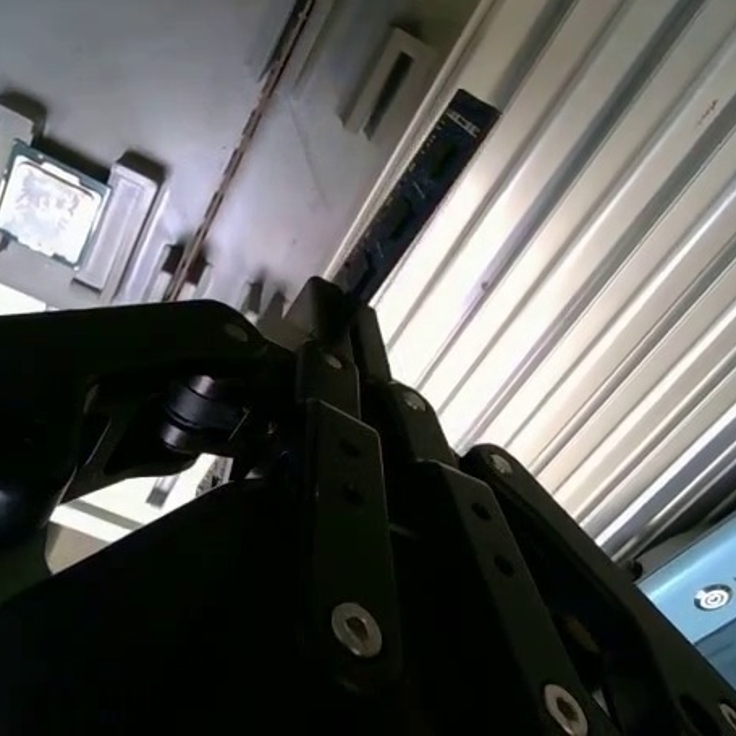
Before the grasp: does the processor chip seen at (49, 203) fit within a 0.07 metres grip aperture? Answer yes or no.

yes

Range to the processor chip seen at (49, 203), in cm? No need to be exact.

23

